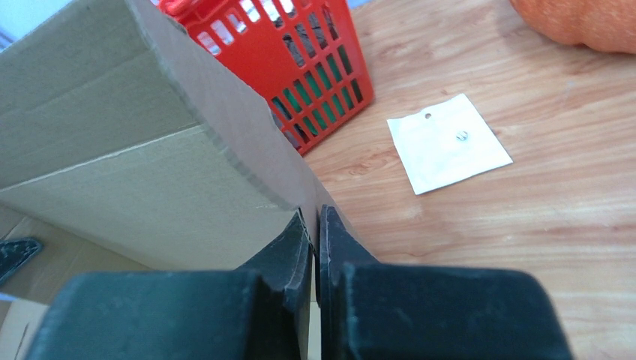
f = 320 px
What distance separates the white packet at x=448, y=142 from the camera?
A. 13.5 in B. 26.0 in
A
Is point x=48, y=87 further away from the camera than point x=310, y=70?
A. Yes B. No
B
Which of the two, point x=133, y=340 or point x=477, y=143, is further from the camera?
A. point x=133, y=340 B. point x=477, y=143
B
Which is farther out, point x=500, y=127 or point x=64, y=52?
A. point x=64, y=52 B. point x=500, y=127
B
Tell me the distance between point x=477, y=143 and point x=310, y=70.
A. 22.9 in B. 7.4 in C. 40.0 in D. 13.0 in
B
